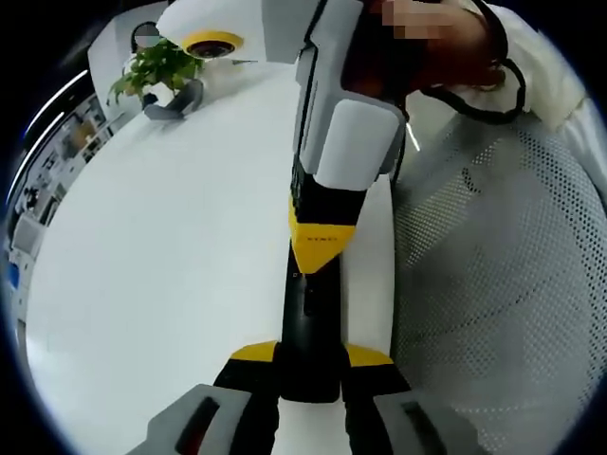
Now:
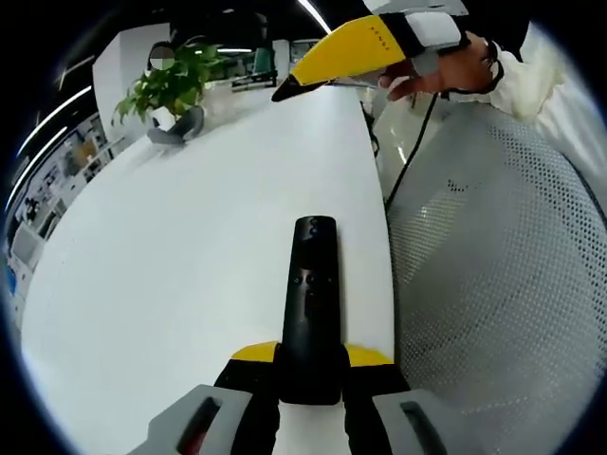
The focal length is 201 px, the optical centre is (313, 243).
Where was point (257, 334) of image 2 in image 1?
[256, 325]
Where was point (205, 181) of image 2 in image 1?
[203, 159]
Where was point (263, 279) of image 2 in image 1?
[262, 268]
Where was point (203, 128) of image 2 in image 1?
[202, 101]
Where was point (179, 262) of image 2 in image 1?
[177, 248]
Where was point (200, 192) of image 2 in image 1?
[198, 172]
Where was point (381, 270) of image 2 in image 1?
[384, 263]
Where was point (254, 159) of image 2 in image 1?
[255, 135]
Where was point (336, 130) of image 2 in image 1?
hidden
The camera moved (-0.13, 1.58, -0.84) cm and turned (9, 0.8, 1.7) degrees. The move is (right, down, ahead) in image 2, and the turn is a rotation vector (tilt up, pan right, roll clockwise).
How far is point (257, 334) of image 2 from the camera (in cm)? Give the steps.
In image 1: (256, 325)
Lens distortion: too large to triangulate
Depth by eye ≈ 12.9 cm
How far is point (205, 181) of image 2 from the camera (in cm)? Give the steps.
In image 1: (203, 159)
Lens distortion: too large to triangulate
Depth by eye ≈ 25.8 cm
